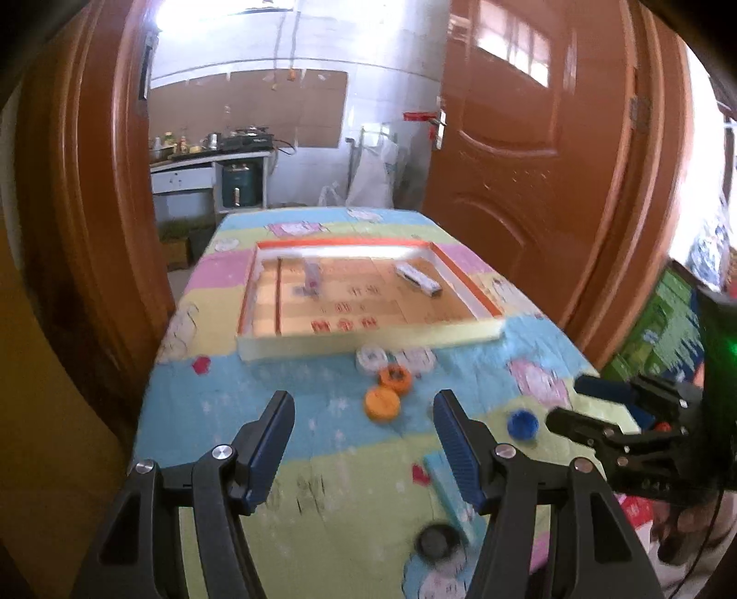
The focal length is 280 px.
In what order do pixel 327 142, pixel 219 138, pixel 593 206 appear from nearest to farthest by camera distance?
pixel 593 206 < pixel 219 138 < pixel 327 142

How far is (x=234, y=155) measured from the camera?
128.6 cm

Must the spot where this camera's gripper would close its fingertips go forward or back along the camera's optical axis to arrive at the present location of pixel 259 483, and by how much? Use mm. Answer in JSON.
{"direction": "back", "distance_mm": 61}

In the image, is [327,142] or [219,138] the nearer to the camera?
[219,138]

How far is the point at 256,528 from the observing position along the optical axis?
0.453ft

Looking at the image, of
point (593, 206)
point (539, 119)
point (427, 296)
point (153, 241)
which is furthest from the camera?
point (539, 119)

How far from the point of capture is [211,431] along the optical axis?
19.0 cm

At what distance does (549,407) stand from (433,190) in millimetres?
1087

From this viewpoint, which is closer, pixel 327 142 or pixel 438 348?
pixel 438 348

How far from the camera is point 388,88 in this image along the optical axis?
1653mm

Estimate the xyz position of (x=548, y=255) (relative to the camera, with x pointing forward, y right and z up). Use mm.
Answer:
(622, 484, 176)

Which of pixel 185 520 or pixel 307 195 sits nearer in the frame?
pixel 185 520

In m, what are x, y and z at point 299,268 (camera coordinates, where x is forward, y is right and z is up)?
(0.408, -0.099, 0.079)

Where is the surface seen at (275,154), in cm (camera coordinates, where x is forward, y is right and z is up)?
(173.3, -66.0, 122.6)

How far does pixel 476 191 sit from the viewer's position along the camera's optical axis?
0.852 meters

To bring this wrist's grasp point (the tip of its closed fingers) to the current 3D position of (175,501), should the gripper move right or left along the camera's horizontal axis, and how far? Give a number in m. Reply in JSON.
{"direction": "left", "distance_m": 0.057}

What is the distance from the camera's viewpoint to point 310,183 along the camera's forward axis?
1.943 m

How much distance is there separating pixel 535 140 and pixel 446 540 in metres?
0.873

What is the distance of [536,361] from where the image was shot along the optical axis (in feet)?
0.996

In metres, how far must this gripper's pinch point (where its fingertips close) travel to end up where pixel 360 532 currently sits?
0.105

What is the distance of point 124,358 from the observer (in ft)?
0.626

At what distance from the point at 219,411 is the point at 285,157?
2082 mm

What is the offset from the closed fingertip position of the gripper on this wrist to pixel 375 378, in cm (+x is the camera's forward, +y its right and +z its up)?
(13.3, 0.9, -1.8)

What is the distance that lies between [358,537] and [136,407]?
22.7 cm

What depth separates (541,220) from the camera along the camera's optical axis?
0.619m

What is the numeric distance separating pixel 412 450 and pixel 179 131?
242.5 centimetres

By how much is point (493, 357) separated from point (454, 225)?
33.10 inches
